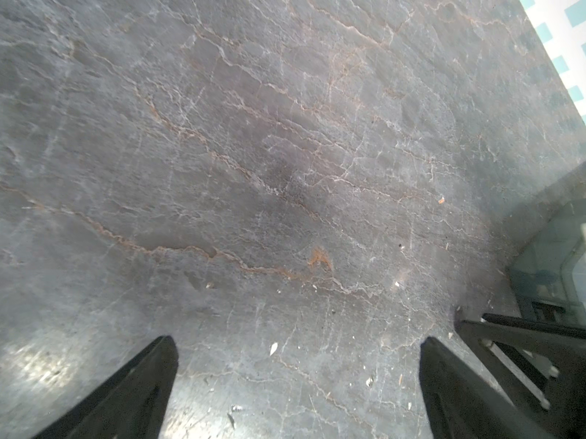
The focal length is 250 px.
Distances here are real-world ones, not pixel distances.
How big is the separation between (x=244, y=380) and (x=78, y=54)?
18.0 centimetres

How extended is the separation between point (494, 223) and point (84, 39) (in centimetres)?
35.9

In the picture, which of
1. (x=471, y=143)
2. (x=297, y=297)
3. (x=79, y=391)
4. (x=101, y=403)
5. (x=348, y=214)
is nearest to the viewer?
(x=101, y=403)

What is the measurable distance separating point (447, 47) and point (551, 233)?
0.754 feet

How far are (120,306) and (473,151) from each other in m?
0.321

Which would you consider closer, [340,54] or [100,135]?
[100,135]

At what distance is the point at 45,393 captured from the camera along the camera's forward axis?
10.7 centimetres

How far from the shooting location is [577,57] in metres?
0.371

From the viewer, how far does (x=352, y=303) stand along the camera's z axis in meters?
0.177

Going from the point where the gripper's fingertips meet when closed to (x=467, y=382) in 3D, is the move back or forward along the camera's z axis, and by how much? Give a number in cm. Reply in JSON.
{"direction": "back", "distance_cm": 2.3}

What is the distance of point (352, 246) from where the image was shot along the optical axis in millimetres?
180

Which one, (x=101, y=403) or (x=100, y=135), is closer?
(x=101, y=403)

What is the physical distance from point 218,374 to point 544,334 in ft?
0.694

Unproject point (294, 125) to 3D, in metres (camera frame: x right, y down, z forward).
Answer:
(0.001, -0.060, 0.166)

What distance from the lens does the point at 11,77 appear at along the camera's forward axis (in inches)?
4.25

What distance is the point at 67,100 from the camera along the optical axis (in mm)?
116

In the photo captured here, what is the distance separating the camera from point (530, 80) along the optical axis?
1.069 ft

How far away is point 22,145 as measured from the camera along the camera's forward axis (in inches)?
4.26

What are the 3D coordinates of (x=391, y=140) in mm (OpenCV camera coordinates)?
(83, -63, 205)

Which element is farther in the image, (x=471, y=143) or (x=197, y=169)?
(x=471, y=143)

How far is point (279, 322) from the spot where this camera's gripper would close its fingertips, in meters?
0.059

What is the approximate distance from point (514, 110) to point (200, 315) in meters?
0.405

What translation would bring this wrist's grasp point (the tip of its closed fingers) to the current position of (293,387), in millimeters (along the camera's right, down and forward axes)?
(0, 48, 58)

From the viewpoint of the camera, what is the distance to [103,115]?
0.121 m

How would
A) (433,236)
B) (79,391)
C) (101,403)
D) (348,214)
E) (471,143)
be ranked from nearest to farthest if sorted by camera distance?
(101,403) → (79,391) → (348,214) → (433,236) → (471,143)

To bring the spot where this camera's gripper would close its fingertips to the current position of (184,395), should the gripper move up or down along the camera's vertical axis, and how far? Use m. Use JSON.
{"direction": "down", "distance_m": 0.036}

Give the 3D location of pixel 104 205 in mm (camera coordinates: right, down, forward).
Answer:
(-91, -7, 119)
